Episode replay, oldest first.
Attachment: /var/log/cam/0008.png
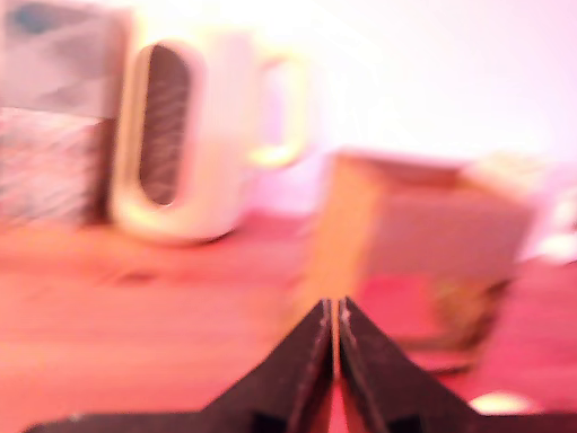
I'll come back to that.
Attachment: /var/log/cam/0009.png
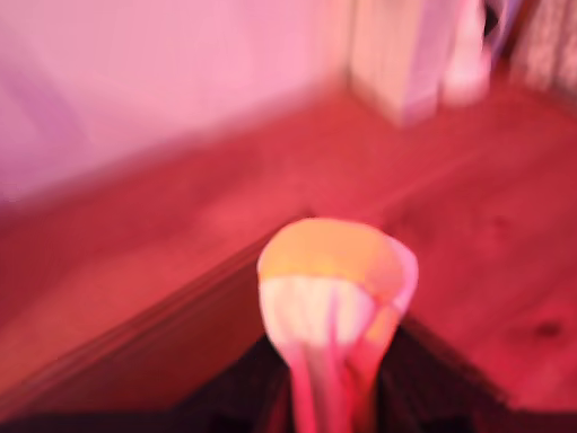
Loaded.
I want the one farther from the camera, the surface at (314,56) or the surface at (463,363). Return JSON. {"value": "surface at (314,56)"}
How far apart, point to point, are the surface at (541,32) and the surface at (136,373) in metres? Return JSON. {"value_m": 0.584}
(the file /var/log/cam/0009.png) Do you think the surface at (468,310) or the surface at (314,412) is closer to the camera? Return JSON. {"value": "surface at (314,412)"}
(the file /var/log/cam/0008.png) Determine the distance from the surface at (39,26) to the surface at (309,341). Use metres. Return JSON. {"value_m": 0.545}
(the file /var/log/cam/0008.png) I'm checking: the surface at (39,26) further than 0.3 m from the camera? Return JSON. {"value": true}
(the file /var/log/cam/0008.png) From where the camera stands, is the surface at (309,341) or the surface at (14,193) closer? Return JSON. {"value": "surface at (309,341)"}
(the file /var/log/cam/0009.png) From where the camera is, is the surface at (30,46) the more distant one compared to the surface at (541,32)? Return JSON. {"value": false}
